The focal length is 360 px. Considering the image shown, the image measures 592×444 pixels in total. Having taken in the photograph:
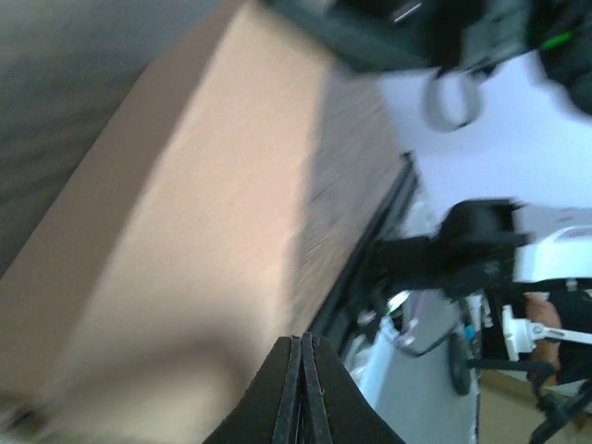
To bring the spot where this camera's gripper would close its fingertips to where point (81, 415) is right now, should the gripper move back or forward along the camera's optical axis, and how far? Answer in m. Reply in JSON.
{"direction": "back", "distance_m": 0.030}

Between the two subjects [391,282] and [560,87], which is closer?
[560,87]

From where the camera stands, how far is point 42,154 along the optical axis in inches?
6.04

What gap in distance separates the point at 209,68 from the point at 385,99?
53.3 centimetres

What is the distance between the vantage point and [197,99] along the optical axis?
0.103m

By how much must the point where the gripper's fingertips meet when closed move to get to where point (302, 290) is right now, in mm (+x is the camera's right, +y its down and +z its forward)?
(1, 20, 206)

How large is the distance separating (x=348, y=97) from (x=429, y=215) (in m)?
0.340

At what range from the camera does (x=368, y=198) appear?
0.458 meters

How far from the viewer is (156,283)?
79 millimetres

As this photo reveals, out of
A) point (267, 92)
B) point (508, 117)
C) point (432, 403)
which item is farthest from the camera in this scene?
point (508, 117)

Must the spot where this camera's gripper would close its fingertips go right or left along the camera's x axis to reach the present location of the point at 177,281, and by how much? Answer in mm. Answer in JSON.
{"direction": "left", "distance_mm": 29}

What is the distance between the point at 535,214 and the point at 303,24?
29.8cm

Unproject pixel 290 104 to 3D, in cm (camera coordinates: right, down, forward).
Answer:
(-0.3, -4.7, 14.1)

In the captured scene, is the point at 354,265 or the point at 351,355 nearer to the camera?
the point at 351,355

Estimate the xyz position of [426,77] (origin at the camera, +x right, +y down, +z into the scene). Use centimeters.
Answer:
(21.3, -24.8, 60.3)

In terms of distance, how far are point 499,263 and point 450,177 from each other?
36.9 centimetres

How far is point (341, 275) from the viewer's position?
1.183 feet

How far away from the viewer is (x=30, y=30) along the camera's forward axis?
158mm

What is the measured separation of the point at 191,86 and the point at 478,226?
312mm

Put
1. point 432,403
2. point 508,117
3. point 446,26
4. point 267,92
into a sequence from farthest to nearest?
point 508,117
point 432,403
point 446,26
point 267,92

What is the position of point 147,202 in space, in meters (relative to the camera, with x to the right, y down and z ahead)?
(-0.035, -0.005, 0.083)

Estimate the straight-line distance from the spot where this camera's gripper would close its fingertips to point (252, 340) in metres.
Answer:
0.014

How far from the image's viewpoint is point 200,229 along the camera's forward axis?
0.092 meters

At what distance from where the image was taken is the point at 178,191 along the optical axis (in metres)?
0.090

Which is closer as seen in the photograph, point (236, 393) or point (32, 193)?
point (236, 393)

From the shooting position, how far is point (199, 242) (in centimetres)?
9.1

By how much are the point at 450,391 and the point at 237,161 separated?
65.0 centimetres
